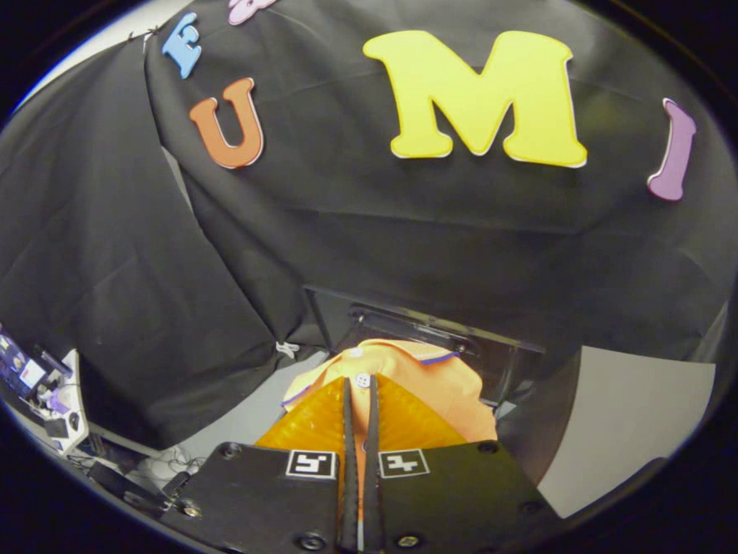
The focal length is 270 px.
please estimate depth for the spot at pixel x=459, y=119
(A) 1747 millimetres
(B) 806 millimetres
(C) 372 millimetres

(C)

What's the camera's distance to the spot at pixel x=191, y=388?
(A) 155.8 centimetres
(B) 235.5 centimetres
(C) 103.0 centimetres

(C)

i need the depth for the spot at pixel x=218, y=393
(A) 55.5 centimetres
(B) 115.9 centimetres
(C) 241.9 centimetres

(B)

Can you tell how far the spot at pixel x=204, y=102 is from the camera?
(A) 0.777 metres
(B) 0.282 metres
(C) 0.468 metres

(C)

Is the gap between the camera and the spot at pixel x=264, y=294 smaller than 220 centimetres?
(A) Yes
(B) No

(A)

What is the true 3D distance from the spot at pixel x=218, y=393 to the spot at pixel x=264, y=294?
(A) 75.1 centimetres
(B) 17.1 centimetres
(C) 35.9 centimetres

(A)

